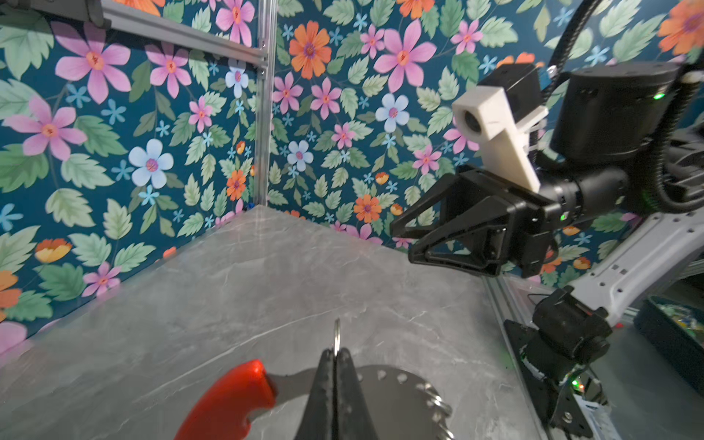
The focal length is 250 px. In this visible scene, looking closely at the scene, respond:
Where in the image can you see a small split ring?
[337,334]

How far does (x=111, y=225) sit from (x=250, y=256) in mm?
252

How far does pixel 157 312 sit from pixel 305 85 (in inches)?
24.17

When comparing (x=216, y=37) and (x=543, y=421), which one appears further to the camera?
(x=216, y=37)

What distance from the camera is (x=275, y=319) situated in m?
0.444

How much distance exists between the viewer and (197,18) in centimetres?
48.4

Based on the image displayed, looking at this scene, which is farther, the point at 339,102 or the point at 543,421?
the point at 339,102

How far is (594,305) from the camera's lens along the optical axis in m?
0.367

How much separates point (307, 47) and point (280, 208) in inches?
18.13

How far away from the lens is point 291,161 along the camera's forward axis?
2.598 ft

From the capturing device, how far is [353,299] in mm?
523

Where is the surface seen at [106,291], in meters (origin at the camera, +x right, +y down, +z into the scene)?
(-0.417, 0.116, 0.445)

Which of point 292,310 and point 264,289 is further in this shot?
point 264,289

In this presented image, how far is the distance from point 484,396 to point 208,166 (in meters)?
0.713

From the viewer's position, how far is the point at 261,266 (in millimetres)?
558

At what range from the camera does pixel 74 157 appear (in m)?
0.362

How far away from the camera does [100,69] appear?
1.198 feet

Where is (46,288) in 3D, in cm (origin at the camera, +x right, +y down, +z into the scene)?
(-43.3, 9.2, 36.5)
